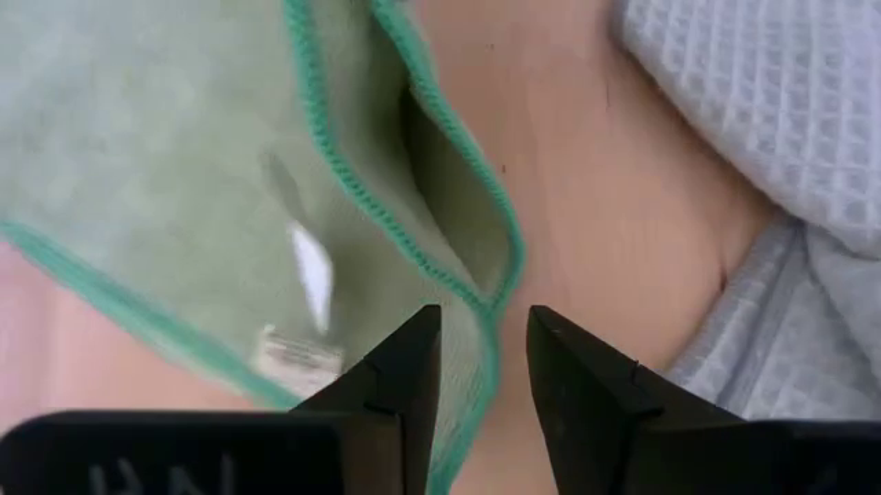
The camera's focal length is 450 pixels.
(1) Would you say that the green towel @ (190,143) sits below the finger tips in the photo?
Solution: No.
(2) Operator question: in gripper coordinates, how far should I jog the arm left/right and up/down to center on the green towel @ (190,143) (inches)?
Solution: Left 4.2 inches, up 1.4 inches.
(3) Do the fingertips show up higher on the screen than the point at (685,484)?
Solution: Yes.
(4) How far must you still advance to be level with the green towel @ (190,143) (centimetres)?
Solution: About 7.7 centimetres.
